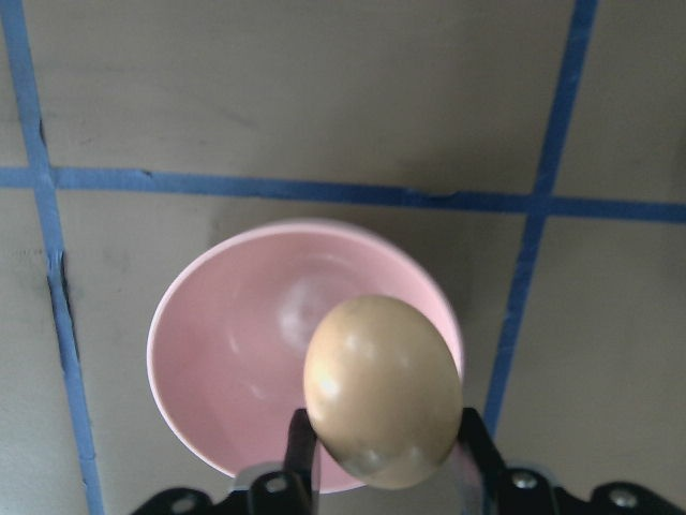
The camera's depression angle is 67°.
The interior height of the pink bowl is 5 cm.
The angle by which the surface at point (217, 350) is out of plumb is 34°.
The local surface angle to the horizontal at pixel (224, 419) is 64°.
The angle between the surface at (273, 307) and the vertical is 80°.
